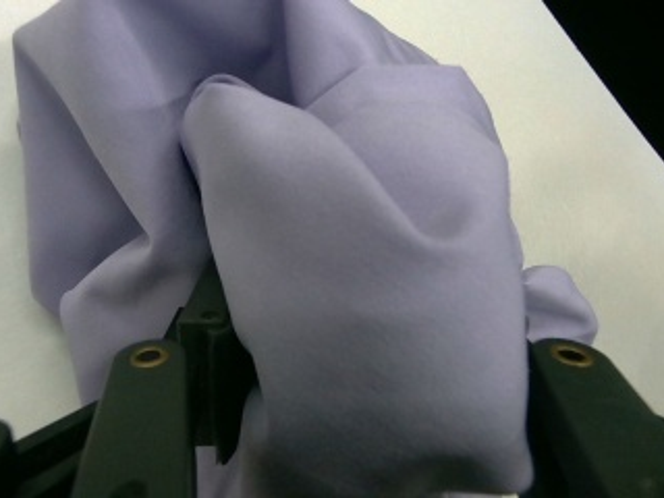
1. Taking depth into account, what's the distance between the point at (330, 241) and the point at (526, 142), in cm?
26.8 cm
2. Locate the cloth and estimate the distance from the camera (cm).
(343, 258), 6.2 cm
